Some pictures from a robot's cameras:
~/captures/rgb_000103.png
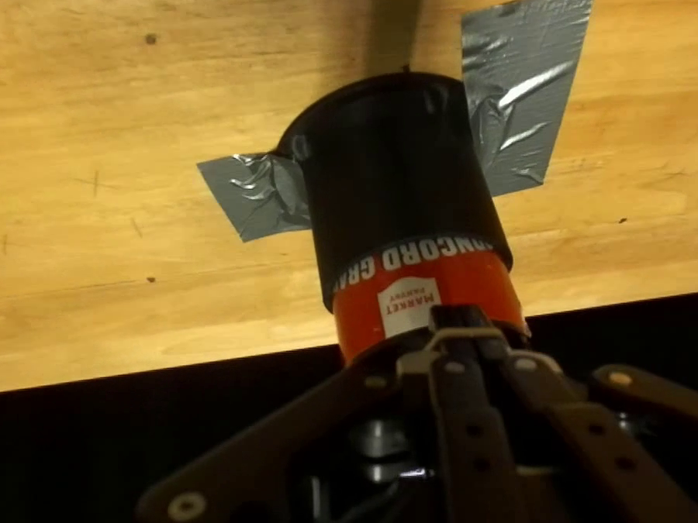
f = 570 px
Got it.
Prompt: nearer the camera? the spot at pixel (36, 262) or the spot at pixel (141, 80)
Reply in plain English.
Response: The spot at pixel (36, 262) and the spot at pixel (141, 80) differ in depth, and the closer of them is the spot at pixel (141, 80).

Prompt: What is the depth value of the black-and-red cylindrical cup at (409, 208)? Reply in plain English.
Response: The range from the camera to the black-and-red cylindrical cup at (409, 208) is 20.9 centimetres.

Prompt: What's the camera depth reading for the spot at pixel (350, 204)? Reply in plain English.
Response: The spot at pixel (350, 204) has a depth from the camera of 21.6 centimetres.

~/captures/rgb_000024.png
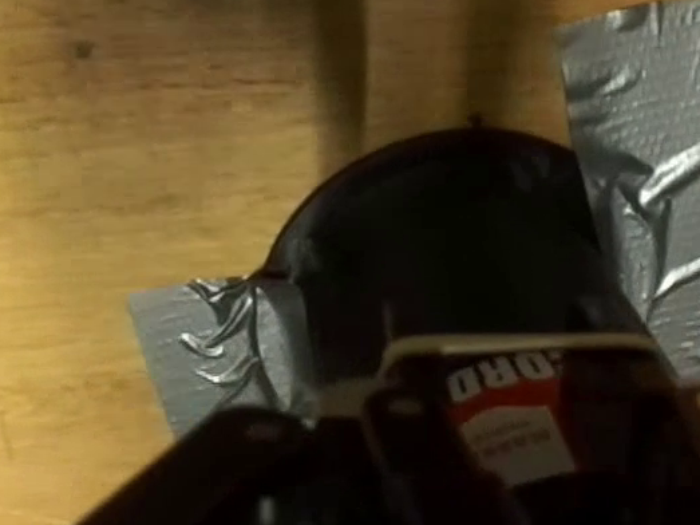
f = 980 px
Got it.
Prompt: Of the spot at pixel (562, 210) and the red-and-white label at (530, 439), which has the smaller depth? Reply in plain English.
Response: Weighing the spot at pixel (562, 210) against the red-and-white label at (530, 439) for camera distance, the nearer is the red-and-white label at (530, 439).

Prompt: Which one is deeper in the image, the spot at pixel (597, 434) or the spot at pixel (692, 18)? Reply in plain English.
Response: When the spot at pixel (692, 18) and the spot at pixel (597, 434) are compared by camera distance, the farther is the spot at pixel (692, 18).

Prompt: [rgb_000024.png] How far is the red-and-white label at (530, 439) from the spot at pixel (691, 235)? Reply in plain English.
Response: The estimated distance from the spot at pixel (691, 235) to the red-and-white label at (530, 439) is 14.4 centimetres.

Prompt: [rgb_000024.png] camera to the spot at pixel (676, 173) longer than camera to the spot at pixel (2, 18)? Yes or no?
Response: Yes

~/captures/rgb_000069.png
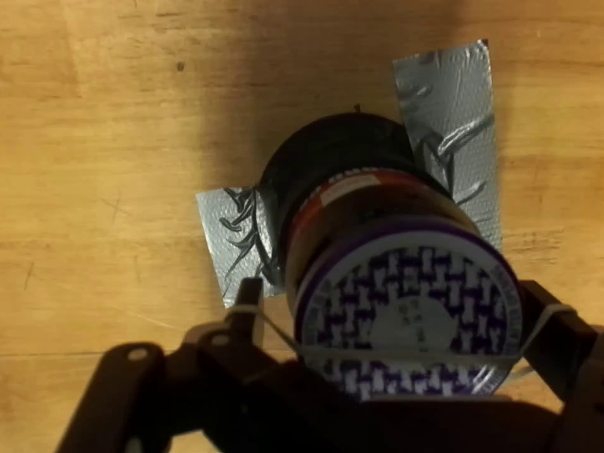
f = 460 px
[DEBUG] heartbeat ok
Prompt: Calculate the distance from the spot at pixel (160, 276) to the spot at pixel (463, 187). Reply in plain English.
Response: Straight-line distance, the spot at pixel (160, 276) to the spot at pixel (463, 187): 18.0 centimetres.

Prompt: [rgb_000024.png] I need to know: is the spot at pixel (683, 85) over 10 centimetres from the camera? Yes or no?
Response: Yes

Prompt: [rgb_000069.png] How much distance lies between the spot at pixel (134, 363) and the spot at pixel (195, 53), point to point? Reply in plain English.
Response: The actual distance between the spot at pixel (134, 363) and the spot at pixel (195, 53) is close to 17.5 centimetres.

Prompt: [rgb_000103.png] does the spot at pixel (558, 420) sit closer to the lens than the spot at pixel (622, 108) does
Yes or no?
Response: Yes

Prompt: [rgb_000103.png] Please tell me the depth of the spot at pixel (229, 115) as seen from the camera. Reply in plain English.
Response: The distance between the camera and the spot at pixel (229, 115) comes out to 23.2 centimetres.

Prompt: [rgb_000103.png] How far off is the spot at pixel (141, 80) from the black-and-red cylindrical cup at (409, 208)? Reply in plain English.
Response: Taking depth into account, the black-and-red cylindrical cup at (409, 208) and the spot at pixel (141, 80) are 10.9 centimetres apart.

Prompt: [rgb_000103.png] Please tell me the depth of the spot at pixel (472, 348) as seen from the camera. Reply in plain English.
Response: The distance between the lens and the spot at pixel (472, 348) is 13.7 centimetres.

